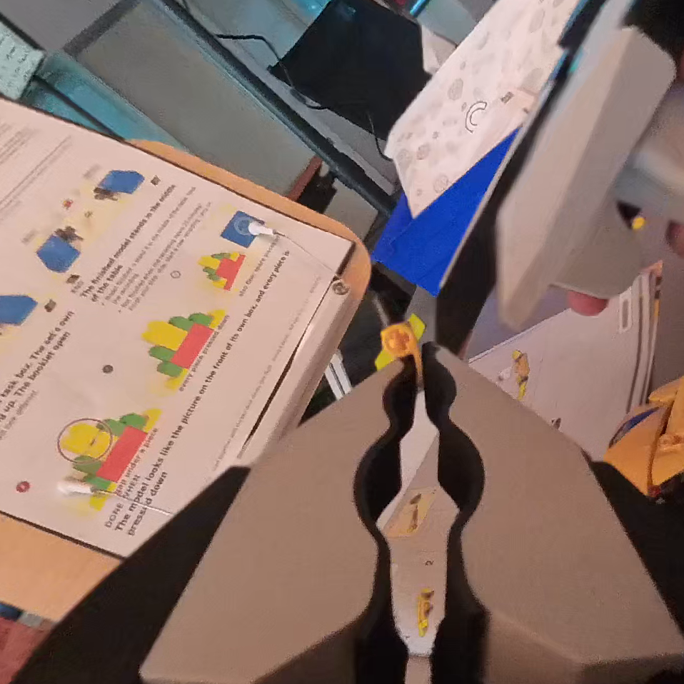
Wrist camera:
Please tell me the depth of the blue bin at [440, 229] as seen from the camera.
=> 53.4 centimeters
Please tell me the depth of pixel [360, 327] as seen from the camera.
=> 140.1 centimeters
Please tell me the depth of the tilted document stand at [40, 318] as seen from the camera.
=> 41.8 centimeters
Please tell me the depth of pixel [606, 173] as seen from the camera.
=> 11.8 centimeters
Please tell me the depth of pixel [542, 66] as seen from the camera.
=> 50.6 centimeters
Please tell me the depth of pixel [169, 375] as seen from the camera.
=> 40.5 centimeters
